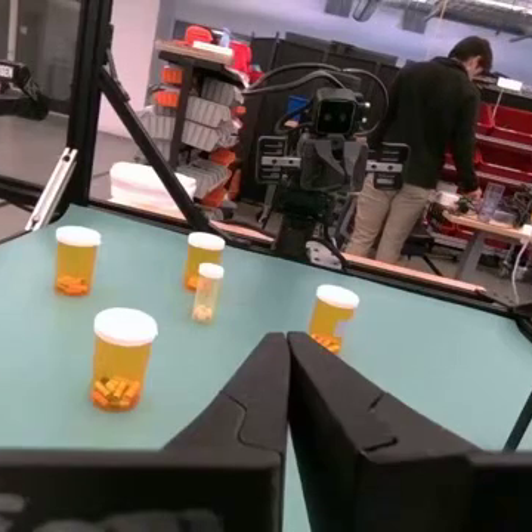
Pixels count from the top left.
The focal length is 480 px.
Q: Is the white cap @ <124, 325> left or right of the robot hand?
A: left
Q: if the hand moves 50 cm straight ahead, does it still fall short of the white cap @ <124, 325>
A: no
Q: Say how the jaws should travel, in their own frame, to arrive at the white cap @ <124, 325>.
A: left: 9.3 cm / down: 10.5 cm / forward: 21.3 cm
